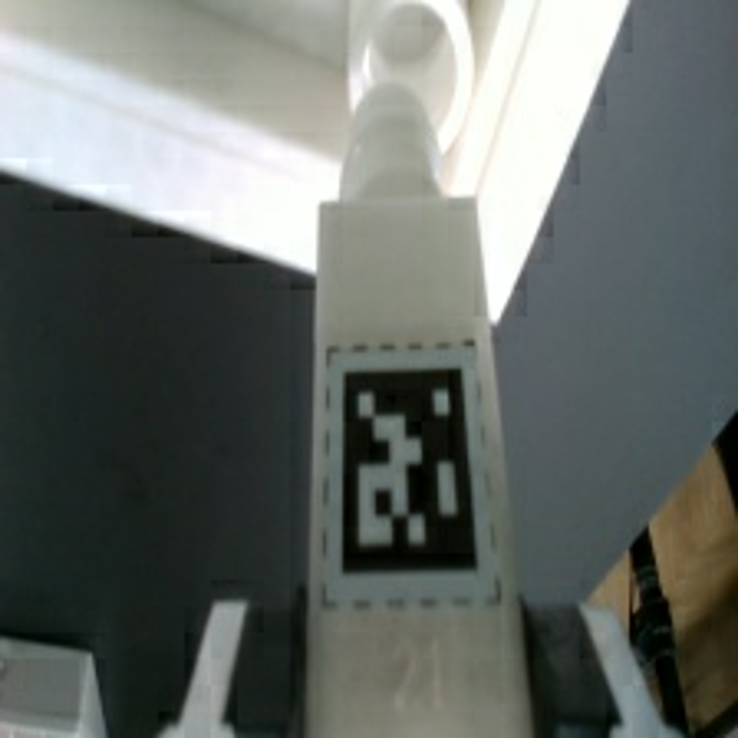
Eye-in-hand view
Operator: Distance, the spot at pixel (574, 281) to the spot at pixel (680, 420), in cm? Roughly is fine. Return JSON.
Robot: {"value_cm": 9}
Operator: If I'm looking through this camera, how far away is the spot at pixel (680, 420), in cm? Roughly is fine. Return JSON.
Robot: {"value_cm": 25}
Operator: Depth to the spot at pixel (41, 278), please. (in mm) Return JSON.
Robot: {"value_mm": 208}
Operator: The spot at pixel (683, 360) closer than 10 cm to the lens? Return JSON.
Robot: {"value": false}
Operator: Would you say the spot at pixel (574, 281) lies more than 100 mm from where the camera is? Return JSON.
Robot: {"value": true}
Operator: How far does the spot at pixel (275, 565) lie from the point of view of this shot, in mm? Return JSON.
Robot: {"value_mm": 314}
